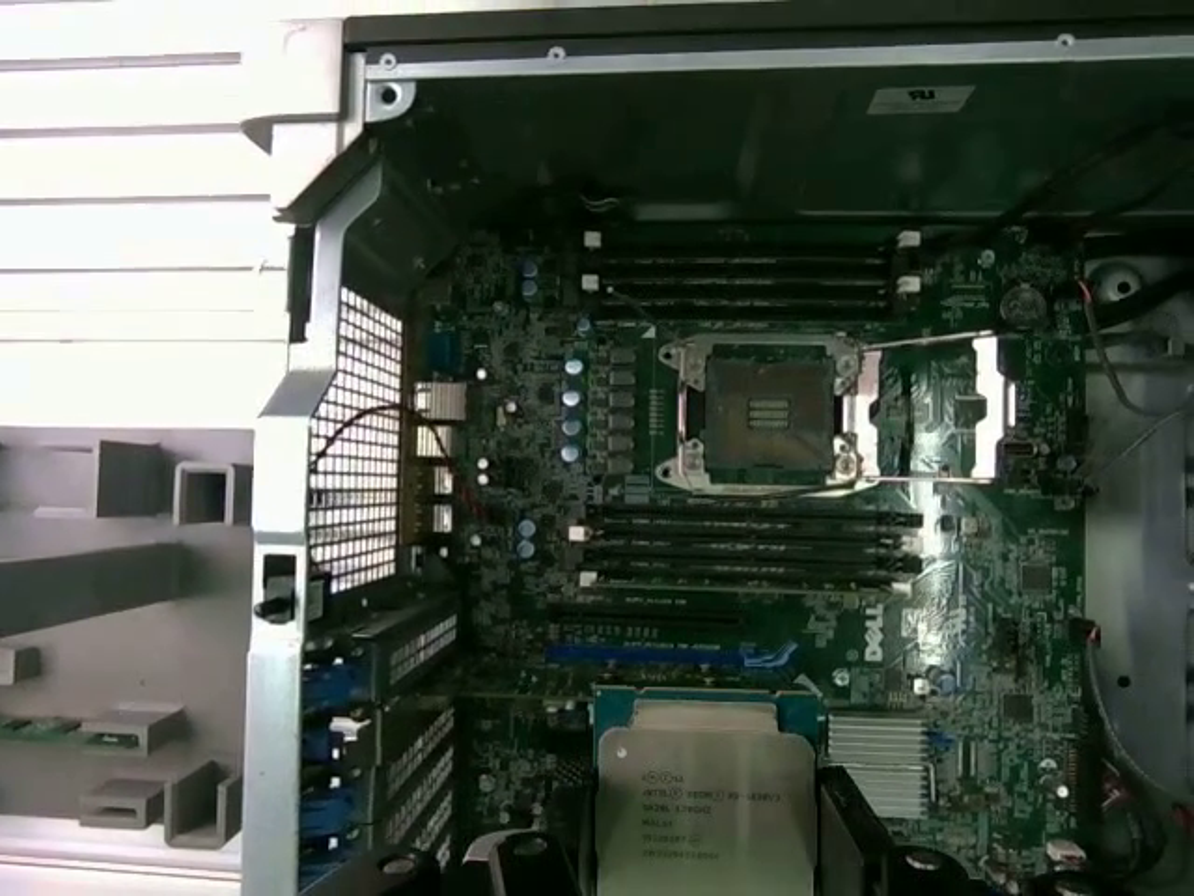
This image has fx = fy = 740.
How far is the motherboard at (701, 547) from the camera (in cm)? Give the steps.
Real span ≈ 29.8 cm
Endpoints: (433, 541), (1082, 557)
Apparent span = √((1082 − 433)² + (557 − 541)²) = 649 px
Distance from the camera = focal length × real span / apparent span = 740 × 29.8 / 649 = 34.0 cm
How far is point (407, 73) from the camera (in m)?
0.21
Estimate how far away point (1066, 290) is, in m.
0.34
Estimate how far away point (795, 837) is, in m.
0.13
